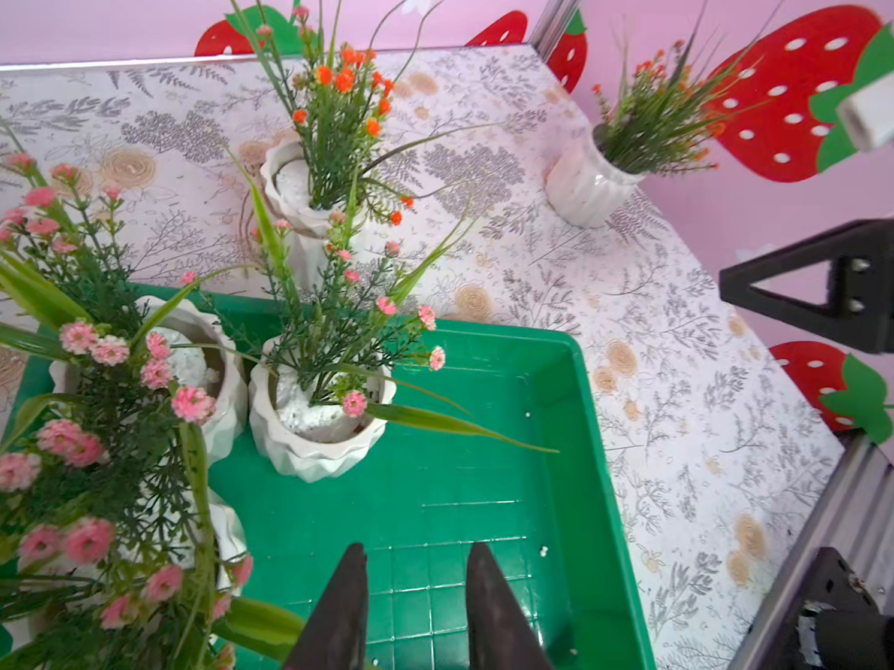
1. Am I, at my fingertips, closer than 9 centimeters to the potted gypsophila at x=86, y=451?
no
